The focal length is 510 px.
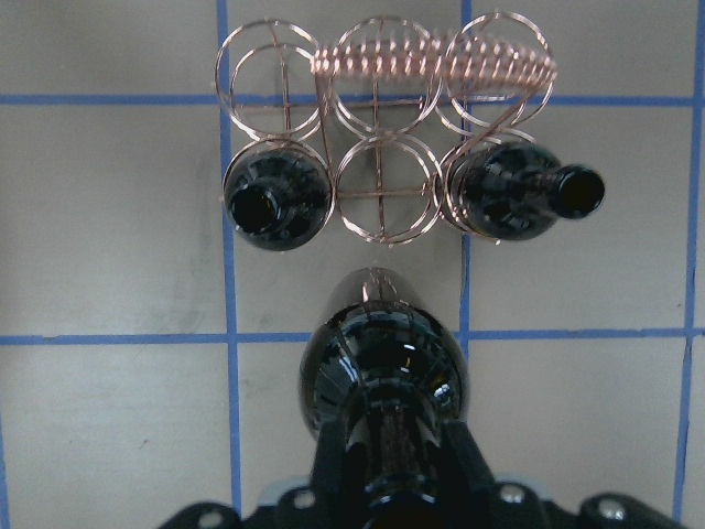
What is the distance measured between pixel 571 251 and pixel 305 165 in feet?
1.01

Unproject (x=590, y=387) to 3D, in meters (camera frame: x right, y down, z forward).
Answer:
(0.243, 0.132, 0.533)

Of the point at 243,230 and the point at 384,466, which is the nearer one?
the point at 384,466

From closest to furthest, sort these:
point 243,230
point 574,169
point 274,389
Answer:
point 574,169 < point 243,230 < point 274,389

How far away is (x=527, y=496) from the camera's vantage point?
11.1 centimetres

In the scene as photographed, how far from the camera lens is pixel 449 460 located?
0.429 ft

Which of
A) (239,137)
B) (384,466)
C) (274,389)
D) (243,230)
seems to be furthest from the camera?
(274,389)

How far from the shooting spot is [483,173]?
0.36 metres

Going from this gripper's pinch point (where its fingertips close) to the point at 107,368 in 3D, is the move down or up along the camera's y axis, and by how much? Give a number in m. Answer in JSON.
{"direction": "down", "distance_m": 0.049}

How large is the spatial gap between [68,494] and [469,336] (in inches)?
17.80

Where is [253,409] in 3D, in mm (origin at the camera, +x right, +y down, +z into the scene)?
(-109, 153, 526)

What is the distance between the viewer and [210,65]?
0.48 m

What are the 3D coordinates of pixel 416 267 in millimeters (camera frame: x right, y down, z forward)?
(58, 6, 512)

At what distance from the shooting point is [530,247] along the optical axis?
513mm

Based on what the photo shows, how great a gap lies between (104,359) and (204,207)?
0.613ft

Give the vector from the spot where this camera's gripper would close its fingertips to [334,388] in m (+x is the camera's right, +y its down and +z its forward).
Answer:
(-0.021, -0.009, 0.043)

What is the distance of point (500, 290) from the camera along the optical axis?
1.697 feet

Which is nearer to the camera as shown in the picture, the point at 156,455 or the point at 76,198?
the point at 76,198

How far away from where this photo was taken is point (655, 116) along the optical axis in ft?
1.64

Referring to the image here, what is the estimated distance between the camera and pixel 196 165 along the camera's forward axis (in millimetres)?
494

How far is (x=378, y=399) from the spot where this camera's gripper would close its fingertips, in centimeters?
1.8

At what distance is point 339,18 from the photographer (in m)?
0.48

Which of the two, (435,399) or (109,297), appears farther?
(109,297)

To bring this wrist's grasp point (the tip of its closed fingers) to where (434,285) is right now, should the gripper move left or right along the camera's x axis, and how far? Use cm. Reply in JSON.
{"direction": "right", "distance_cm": 6.5}

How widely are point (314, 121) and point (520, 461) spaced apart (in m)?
0.41

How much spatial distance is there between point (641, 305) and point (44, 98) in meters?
0.62

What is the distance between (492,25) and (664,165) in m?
0.22
